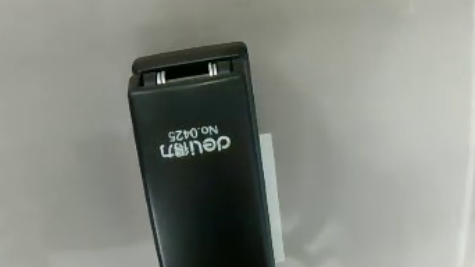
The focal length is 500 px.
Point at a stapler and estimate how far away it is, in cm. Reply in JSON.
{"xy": [200, 246], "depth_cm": 12.6}
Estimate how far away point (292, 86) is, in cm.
16.4
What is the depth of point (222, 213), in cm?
12.5
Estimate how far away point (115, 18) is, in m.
0.147
